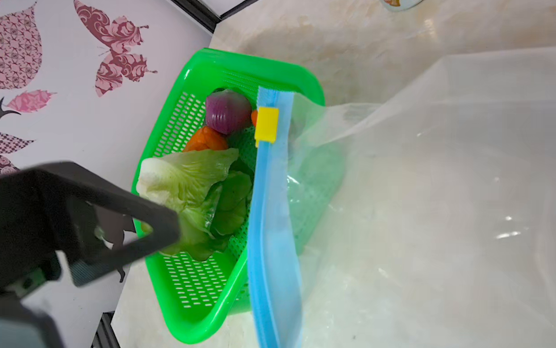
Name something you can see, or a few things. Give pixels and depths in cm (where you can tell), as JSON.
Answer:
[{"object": "zip-top bag", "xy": [509, 221], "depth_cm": 20.4}, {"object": "zipper", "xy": [272, 244]}, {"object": "food", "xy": [193, 180], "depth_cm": 35.3}, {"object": "green basket", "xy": [197, 335], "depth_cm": 26.3}]

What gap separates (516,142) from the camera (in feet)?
0.714

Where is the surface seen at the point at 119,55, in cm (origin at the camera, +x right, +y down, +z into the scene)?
(-35.3, -24.3, 68.4)

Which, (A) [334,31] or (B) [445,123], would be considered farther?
(A) [334,31]

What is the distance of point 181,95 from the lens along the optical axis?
1.697 feet

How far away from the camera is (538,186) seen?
0.200 metres

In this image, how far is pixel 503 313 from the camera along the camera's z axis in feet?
0.619

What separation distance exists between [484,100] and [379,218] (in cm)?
11.9

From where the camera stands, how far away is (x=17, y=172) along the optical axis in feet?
0.490

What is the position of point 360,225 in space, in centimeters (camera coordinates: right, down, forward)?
(7.8, 4.6, 28.5)

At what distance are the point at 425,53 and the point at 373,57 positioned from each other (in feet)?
0.202

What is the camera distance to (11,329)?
0.074 m

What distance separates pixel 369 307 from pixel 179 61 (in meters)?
0.711

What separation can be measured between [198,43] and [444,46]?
25.66 inches

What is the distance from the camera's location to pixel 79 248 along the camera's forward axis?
0.163 metres

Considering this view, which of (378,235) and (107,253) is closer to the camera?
(107,253)

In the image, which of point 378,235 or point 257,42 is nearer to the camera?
point 378,235

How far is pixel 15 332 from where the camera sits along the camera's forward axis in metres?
0.074
